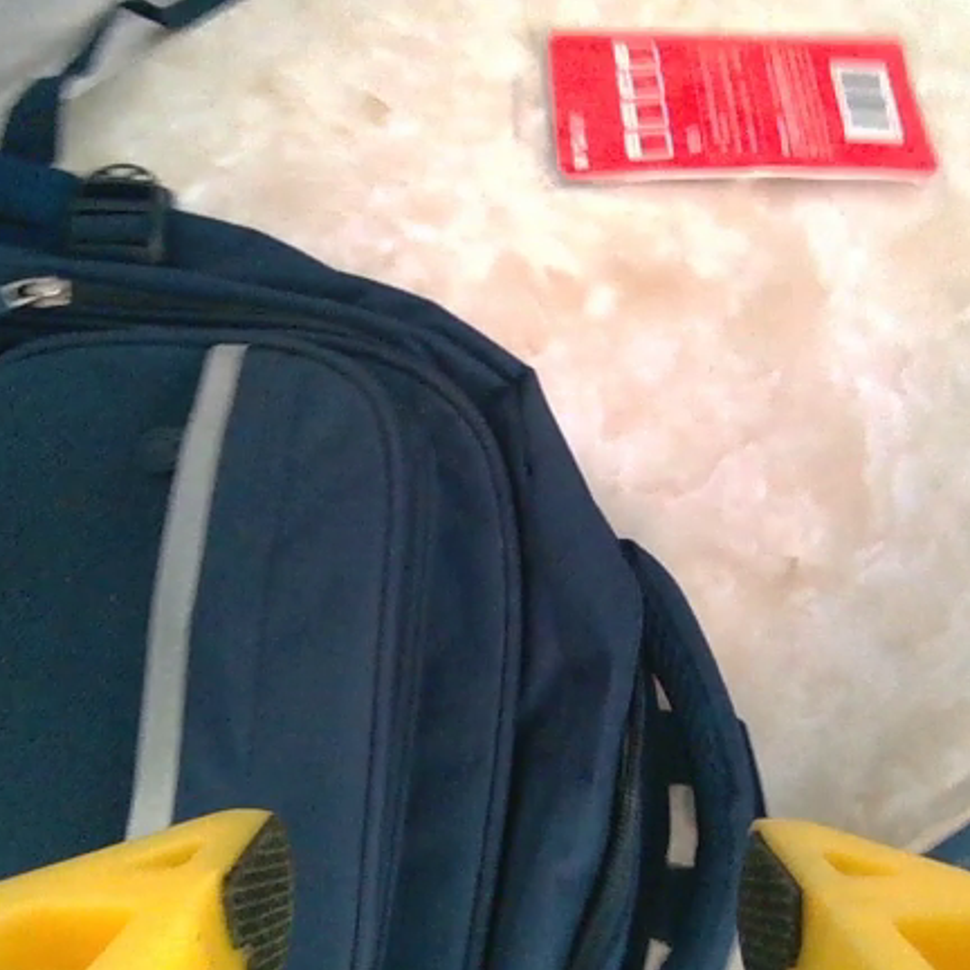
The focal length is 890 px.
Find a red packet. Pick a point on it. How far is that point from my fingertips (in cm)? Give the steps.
Where the fingertips would meet: at (513, 859), depth ≈ 9.4 cm
Red packet: at (735, 102), depth ≈ 37.7 cm
Forward = object depth - fingertip depth = 37.7 - 9.4 = 28.3 cm
Right of the fingertips ≈ 9.8 cm
Down from the fingertips ≈ -22.1 cm
Total distance = √(forward² + right² + down²) = √(28.3² + 9.8² + (-22.1)²) = 37.2 cm
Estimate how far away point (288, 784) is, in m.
0.23
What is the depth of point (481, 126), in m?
0.38
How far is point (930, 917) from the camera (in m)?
0.07
